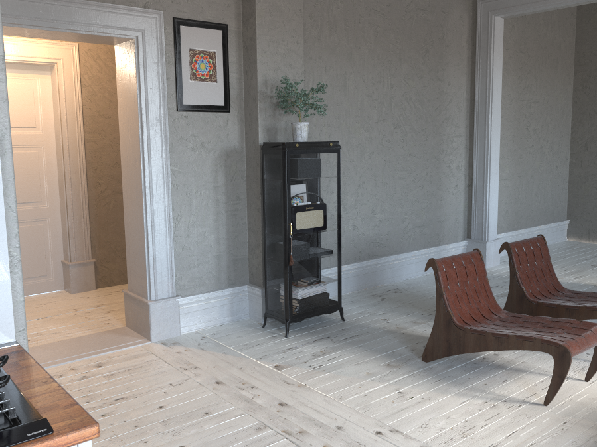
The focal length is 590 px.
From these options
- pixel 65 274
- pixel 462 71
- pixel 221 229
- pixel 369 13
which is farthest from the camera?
pixel 462 71

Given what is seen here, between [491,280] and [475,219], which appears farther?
[475,219]

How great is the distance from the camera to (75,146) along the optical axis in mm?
5715

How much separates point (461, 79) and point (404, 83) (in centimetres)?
94

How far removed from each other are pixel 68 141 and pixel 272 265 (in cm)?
254

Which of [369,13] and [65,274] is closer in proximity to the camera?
[369,13]

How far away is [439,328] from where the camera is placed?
3.78 m

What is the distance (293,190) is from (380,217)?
1.74 m

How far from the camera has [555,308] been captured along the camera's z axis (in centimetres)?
405

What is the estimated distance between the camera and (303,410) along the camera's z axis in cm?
326

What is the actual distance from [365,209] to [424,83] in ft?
4.99

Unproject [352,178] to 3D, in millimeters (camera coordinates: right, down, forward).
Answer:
(518, -426, 5569)

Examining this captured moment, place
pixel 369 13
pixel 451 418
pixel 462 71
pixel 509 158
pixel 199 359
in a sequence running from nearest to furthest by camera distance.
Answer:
pixel 451 418 → pixel 199 359 → pixel 369 13 → pixel 462 71 → pixel 509 158

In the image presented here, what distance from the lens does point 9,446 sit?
1.27 metres

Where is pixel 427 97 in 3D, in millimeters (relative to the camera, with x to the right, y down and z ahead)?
(1359, -1321, 6119)

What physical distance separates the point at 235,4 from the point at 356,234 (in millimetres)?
2364

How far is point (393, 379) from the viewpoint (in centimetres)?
365

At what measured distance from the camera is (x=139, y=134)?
13.9 feet

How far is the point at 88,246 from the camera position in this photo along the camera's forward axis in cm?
590

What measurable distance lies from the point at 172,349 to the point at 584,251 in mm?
5617

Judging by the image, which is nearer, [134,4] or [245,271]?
[134,4]

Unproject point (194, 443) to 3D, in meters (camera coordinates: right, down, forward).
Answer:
(-0.51, 1.09, 2.95)

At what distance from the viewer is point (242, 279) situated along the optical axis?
4.91 meters
